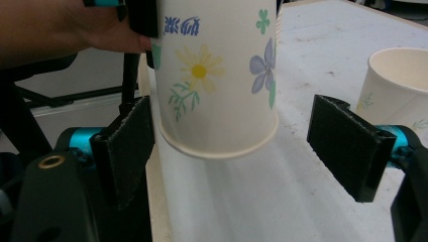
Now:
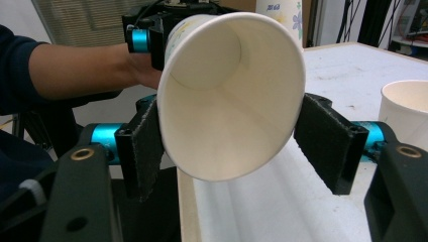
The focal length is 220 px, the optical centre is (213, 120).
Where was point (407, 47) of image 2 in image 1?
[381, 1]
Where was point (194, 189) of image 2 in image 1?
[163, 177]
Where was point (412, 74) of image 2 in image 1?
[390, 34]
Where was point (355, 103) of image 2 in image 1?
[335, 69]
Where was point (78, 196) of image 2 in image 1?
on the gripper
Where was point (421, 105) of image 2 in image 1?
[405, 76]
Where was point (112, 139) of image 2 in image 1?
on the gripper
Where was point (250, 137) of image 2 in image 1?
[221, 139]
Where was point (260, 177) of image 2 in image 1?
[236, 160]
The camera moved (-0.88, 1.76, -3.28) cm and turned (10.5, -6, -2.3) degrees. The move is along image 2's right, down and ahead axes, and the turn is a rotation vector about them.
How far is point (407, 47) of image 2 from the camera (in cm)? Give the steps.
In image 1: (381, 1)
Lens distortion: small
Corrected for the turn = (381, 1) rotated by (-10.5, 6, 2.3) degrees = (409, 48)
Parallax in x = 409 − 407 = 2 px, too small to triangulate
Depth ≈ 221.9 cm
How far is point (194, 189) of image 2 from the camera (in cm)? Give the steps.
In image 1: (163, 177)
Lens distortion: small
Corrected for the turn = (163, 177) rotated by (-10.5, 6, 2.3) degrees = (181, 219)
Parallax in y = 219 − 189 = 30 px
Pixels from centre = 219 − 120 = 99 px
Depth = (focal length × move down − pixels from centre × move ahead) / parallax = (220 × 1.76 − 99 × (-3.28)) / 30 = (387.2 − (-324.72)) / 30 = 711.92 / 30 = 23.7 cm
